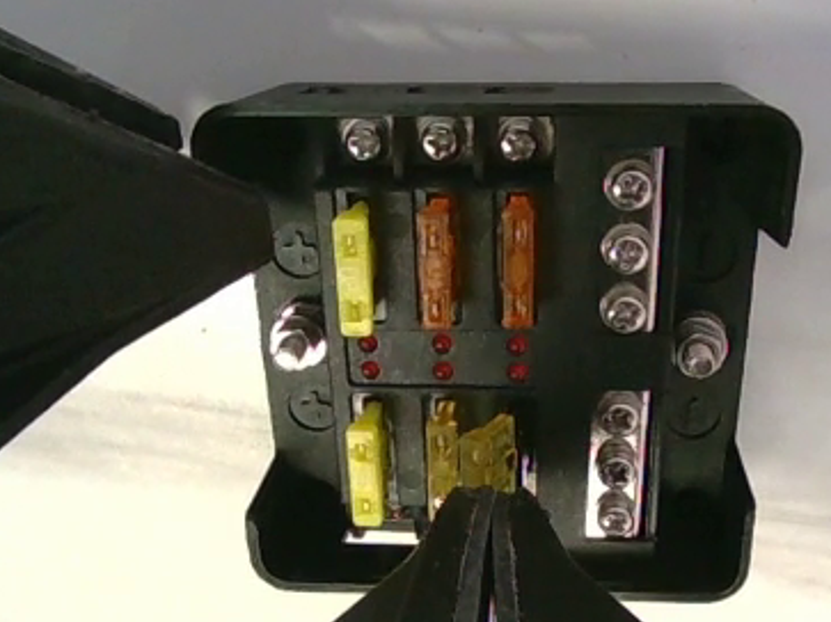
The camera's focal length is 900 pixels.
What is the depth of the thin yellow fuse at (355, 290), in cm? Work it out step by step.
True size ≈ 2.0 cm
Edge pixels: (350, 209), (359, 335)
Size in pixels = √((359 - 350)² + (335 - 209)²) = 126 px
Distance = focal length · true size / size in pixels = 900 · 2.0 / 126 = 14.3 cm
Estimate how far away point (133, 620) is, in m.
0.20
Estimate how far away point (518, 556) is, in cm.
10.8
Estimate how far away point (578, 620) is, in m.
0.09
